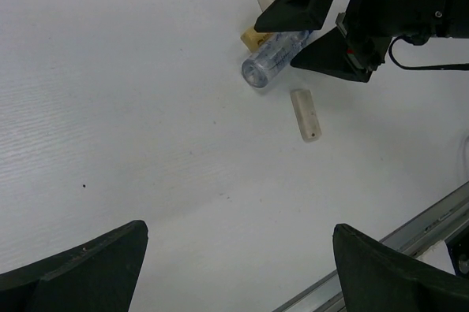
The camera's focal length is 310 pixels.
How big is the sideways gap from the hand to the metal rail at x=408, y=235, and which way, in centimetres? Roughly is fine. Right: 22 cm.
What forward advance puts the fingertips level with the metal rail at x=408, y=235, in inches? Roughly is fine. 5 in.
